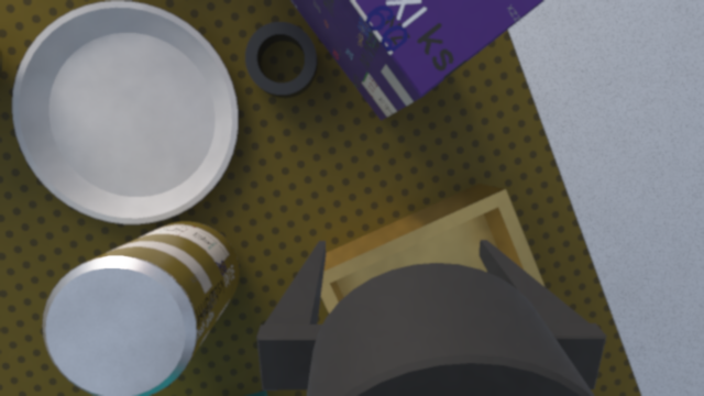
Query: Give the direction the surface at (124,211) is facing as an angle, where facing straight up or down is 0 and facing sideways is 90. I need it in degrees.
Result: 35
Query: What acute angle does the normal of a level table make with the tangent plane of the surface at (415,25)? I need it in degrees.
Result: 90
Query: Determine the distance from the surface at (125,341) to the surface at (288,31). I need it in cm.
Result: 21
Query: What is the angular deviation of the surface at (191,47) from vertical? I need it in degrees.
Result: 58
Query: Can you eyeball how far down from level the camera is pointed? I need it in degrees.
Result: 83
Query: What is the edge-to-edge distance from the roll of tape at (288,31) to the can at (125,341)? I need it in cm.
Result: 10
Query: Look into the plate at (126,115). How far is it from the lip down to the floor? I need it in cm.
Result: 1
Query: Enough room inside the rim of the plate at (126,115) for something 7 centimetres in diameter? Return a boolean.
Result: true
